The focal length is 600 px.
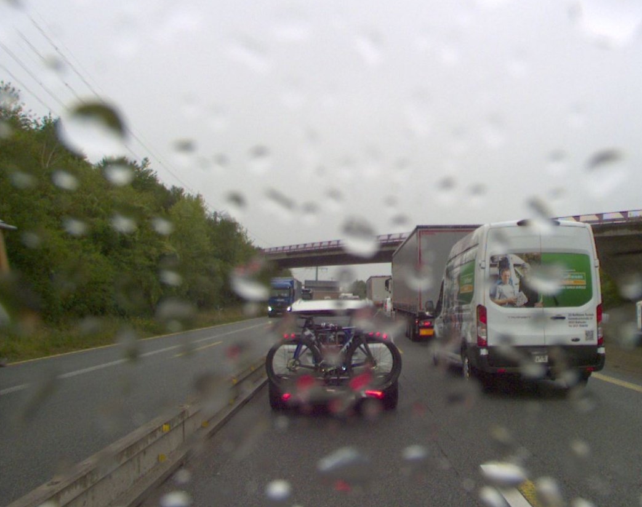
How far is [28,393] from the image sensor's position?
10364 millimetres

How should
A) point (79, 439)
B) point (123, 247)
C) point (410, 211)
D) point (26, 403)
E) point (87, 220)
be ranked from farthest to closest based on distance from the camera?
point (123, 247), point (87, 220), point (410, 211), point (26, 403), point (79, 439)

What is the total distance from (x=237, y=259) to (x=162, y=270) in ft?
108

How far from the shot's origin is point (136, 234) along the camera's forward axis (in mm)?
36803

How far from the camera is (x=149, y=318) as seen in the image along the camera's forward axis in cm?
3446

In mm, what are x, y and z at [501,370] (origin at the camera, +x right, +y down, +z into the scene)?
(2739, 1739, 8745)

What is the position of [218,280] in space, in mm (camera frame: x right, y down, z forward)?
(-9796, 2697, 58556)

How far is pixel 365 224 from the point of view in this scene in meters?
19.5

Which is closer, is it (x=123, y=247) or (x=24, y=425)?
(x=24, y=425)

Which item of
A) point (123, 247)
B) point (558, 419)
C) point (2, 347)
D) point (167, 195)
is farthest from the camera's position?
point (167, 195)

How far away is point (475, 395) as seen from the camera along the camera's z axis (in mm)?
9216

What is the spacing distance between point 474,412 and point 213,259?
49.5 meters

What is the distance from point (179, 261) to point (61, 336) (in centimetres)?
1809

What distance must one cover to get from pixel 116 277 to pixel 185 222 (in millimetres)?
19287

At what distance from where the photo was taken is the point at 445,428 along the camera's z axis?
22.2 ft

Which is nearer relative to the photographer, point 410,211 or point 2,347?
point 2,347

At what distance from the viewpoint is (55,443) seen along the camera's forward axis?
661cm

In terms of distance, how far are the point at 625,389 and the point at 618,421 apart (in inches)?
112

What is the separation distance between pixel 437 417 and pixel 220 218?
196 ft

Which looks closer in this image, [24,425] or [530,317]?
[24,425]

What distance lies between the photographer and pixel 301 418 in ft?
23.0

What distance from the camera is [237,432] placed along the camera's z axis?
8.23m

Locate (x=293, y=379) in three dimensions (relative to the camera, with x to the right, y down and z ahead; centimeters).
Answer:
(-31, 150, 707)
